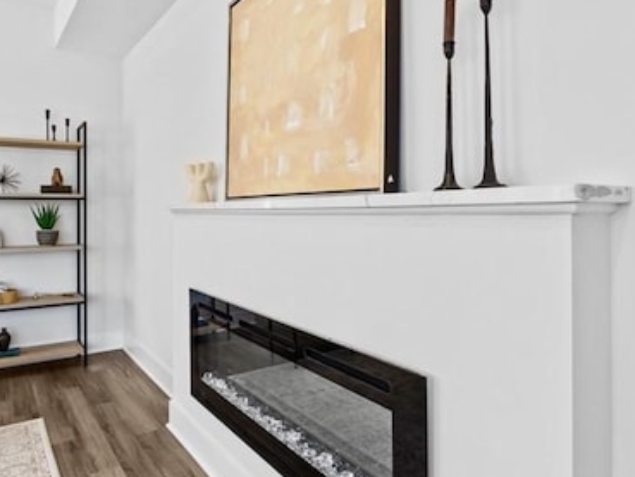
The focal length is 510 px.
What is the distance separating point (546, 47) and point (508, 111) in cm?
16

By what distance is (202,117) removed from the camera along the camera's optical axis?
2842mm

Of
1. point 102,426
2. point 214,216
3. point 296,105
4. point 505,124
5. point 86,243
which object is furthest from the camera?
point 86,243

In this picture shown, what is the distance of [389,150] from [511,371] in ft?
2.25

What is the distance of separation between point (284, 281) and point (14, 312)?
10.2ft

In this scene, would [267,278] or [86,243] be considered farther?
[86,243]

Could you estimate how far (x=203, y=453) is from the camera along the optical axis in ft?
7.92

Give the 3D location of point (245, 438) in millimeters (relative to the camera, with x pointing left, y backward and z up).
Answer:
(292, -2118, -804)

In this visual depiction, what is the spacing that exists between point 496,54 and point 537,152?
27cm

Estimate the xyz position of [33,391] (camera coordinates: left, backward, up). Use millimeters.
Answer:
(1825, -3352, -975)

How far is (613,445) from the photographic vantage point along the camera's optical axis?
1025 mm

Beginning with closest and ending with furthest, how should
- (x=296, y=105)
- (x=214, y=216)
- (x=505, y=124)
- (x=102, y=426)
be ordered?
(x=505, y=124) < (x=296, y=105) < (x=214, y=216) < (x=102, y=426)

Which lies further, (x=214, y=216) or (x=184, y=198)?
(x=184, y=198)

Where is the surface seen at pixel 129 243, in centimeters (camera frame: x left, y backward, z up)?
(154, -421, -3)

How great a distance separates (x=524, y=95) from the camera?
45.0 inches

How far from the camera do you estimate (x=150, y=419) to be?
2.92m

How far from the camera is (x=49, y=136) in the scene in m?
3.98

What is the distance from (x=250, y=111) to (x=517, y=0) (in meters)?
1.32

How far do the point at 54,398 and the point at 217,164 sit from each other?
186 cm

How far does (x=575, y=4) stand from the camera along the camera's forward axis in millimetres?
1030

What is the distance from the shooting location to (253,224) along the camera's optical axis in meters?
2.02

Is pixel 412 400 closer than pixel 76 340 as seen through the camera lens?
Yes

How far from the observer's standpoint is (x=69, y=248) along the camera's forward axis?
396 centimetres
